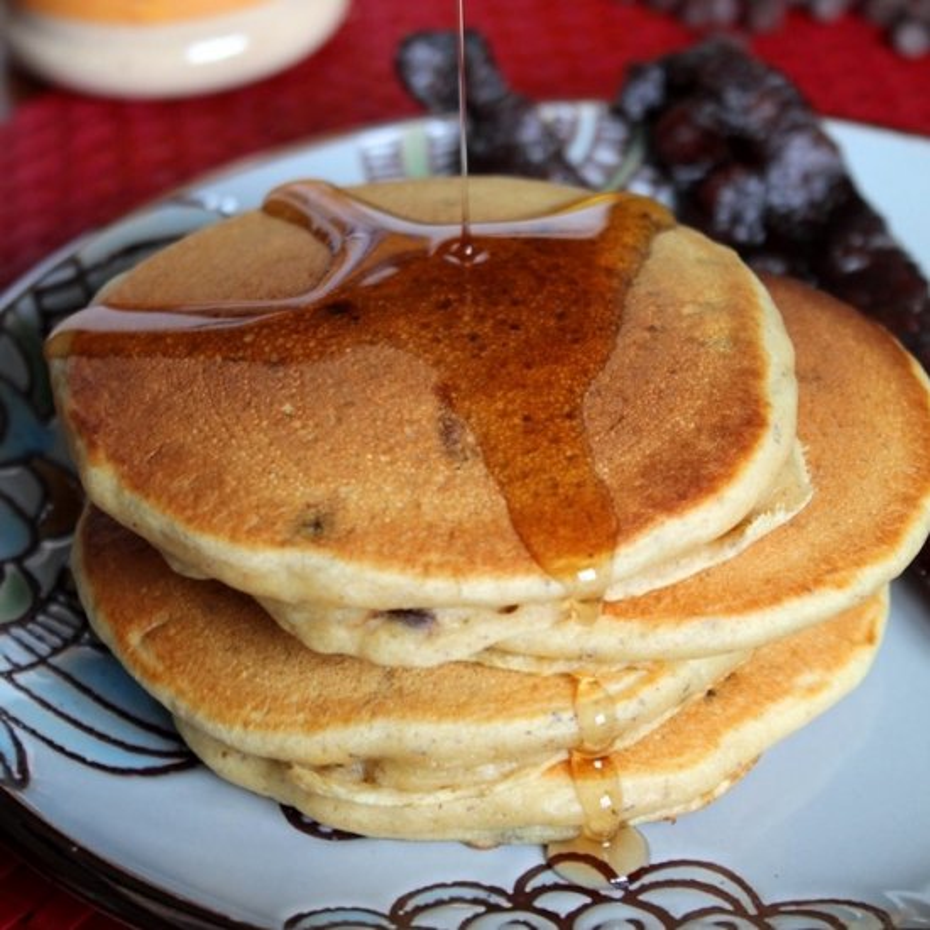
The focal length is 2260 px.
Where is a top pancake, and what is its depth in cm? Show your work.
Position in the image: (396, 428)
Edges: (71, 433), (792, 408)
Apparent size = √((792 - 71)² + (433 - 408)²) = 721 px
Real size ≈ 10.3 cm
Distance from the camera = focal length × real size / apparent size = 2260 × 10.3 / 721 = 32.3 cm
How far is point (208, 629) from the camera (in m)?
0.334
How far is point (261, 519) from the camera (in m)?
0.311
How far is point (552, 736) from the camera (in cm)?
31.3
